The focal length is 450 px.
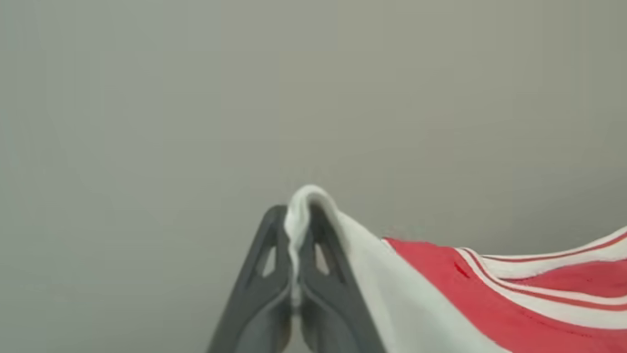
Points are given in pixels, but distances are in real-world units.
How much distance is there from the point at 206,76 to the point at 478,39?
0.777 feet

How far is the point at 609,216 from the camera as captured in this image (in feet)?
1.771

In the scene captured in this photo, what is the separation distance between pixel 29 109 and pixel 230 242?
0.205m

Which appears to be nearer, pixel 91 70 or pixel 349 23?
pixel 91 70

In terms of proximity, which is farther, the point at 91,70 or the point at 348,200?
the point at 348,200

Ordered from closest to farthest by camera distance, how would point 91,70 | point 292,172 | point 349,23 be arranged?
point 91,70 < point 349,23 < point 292,172

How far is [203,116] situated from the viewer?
1.199 ft

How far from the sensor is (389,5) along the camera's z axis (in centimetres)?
36.7

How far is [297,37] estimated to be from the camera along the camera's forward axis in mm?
358

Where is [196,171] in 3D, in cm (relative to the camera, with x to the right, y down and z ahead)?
(-10.3, -0.5, 38.4)

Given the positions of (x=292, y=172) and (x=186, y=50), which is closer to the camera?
(x=186, y=50)

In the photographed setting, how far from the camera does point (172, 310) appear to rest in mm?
442

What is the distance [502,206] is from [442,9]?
0.730 ft

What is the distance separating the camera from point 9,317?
401 millimetres

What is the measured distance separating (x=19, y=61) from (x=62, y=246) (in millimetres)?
165

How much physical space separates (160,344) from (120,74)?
0.941 ft

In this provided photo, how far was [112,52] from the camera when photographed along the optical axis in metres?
0.326

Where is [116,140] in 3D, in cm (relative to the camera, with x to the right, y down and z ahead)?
(-16.2, -3.0, 35.5)

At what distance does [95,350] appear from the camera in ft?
1.448

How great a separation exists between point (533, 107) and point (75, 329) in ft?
1.655

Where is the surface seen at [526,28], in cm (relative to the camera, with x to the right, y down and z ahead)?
(18.8, -13.1, 40.8)

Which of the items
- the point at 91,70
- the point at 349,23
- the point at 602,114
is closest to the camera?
the point at 91,70

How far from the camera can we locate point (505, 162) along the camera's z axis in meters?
0.464
